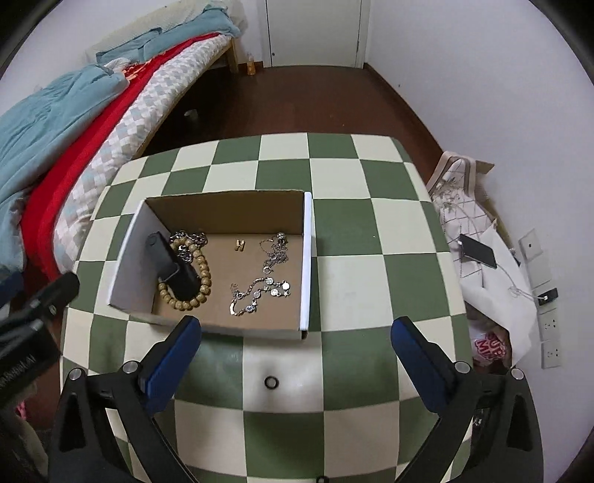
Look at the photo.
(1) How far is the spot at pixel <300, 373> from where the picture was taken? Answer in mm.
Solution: 189 mm
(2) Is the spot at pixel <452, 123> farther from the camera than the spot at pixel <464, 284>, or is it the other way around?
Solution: The spot at pixel <452, 123>
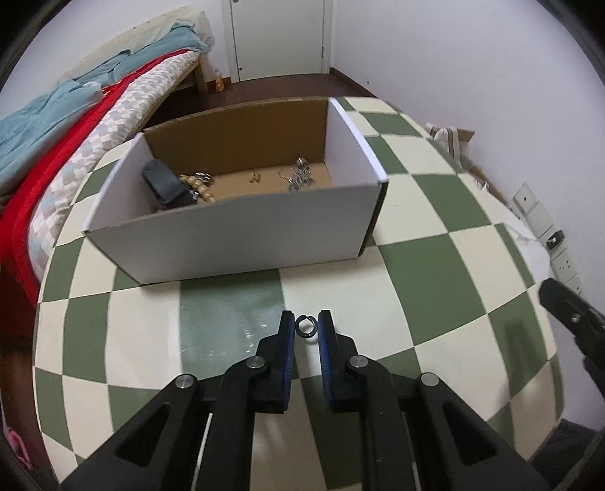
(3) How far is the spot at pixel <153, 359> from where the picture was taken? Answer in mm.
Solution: 120 mm
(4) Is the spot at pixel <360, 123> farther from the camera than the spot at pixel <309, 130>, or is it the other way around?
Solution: The spot at pixel <360, 123>
